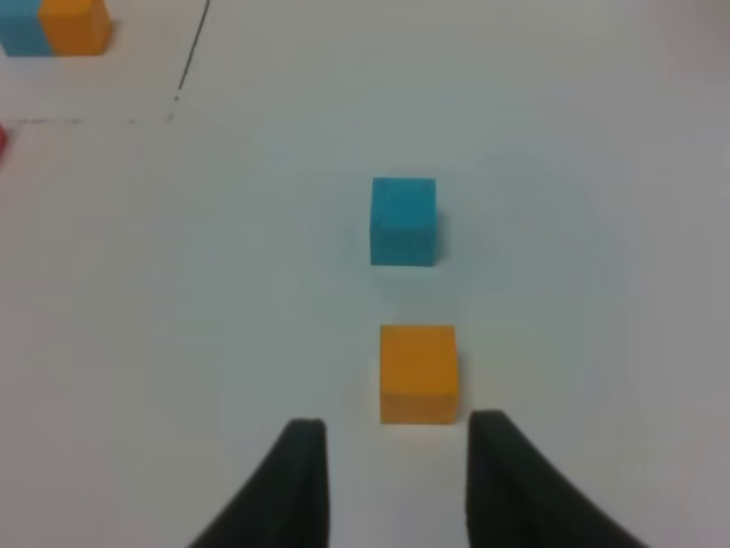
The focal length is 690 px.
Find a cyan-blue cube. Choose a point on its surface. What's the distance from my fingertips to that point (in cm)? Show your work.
Where the fingertips would meet: at (381, 448), depth ≈ 12.0 cm
Cyan-blue cube: at (404, 222), depth ≈ 40.8 cm
Forward = object depth - fingertip depth = 40.8 - 12.0 = 28.8 cm
Right of the fingertips ≈ 1.9 cm
Down from the fingertips ≈ -6.1 cm
Straight-line distance = √(forward² + right² + down²) = √(28.8² + 1.9² + (-6.1)²) = 29.5 cm
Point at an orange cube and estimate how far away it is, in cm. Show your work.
Location: (418, 372)
Edge pixels: (419, 325), (419, 424)
Span in pixels = 424 - 325 = 99 px
Actual span ≈ 5.2 cm
Depth = focal length × actual span / span in pixels = 690 × 5.2 / 99 = 36.2 cm
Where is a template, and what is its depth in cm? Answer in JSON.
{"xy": [56, 25], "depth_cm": 54.7}
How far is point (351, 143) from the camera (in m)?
0.512
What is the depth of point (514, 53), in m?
0.584
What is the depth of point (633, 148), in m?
0.514
